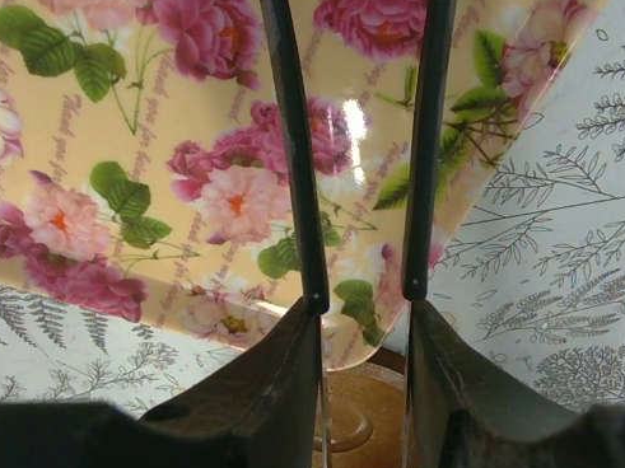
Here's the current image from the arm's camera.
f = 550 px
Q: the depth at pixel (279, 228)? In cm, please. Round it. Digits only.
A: 20
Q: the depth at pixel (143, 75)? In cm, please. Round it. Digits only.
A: 17
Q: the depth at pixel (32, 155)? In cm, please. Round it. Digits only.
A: 19
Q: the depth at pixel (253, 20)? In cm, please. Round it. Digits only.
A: 16
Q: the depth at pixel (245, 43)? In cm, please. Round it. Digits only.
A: 16
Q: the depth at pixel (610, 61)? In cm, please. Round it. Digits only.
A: 16
